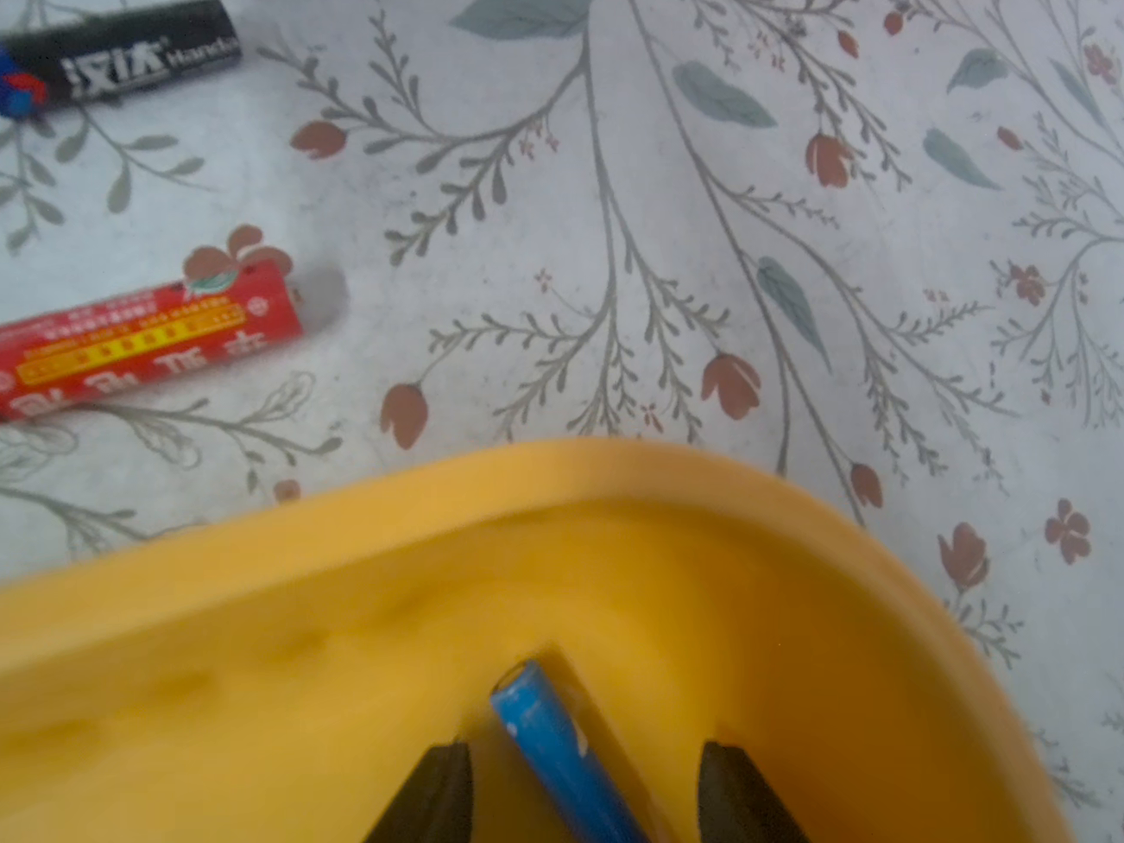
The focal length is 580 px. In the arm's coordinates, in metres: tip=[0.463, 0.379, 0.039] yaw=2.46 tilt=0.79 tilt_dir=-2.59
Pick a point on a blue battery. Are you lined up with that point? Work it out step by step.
Blue battery: at (534, 716)
Spot straight below the gripper: (574, 773)
Offset right in the picture ≈ -0.007 m
Offset up in the picture ≈ 0.009 m
Picture right, in the arm's axes = (cos(yaw), sin(yaw)) = (cos(2.46), sin(2.46)) = (-0.777, 0.630)
Picture up, in the arm's axes = (-sin(yaw), cos(yaw)) = (-0.630, -0.777)
Move = offset right · picture right + offset up · picture up = -0.007 · (-0.777, 0.630) + 0.009 · (-0.630, -0.777) = (0.000, -0.011) m
Goal = tip + move = (0.463, 0.379) + (0.000, -0.011) = (0.463, 0.368) m
Length of the move = √(0.000² + (-0.011)²) = 0.011 m
Lined up (within 0.02 m)? 0.011 < 0.02, so yes
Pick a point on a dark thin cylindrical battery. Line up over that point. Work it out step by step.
Dark thin cylindrical battery: at (126, 50)
Spot straight below the gripper: (574, 773)
Offset right in the picture ≈ -0.087 m
Offset up in the picture ≈ 0.117 m
Picture right, in the arm's axes = (cos(yaw), sin(yaw)) = (cos(2.46), sin(2.46)) = (-0.777, 0.630)
Picture up, in the arm's axes = (-sin(yaw), cos(yaw)) = (-0.630, -0.777)
Move = offset right · picture right + offset up · picture up = -0.087 · (-0.777, 0.630) + 0.117 · (-0.630, -0.777) = (-0.006, -0.146) m
Goal = tip + move = (0.463, 0.379) + (-0.006, -0.146) = (0.457, 0.233) m
Length of the move = √((-0.006)² + (-0.146)²) = 0.146 m
Lined up before the move (within 0.02 m)? 0.146 ≥ 0.02, so no
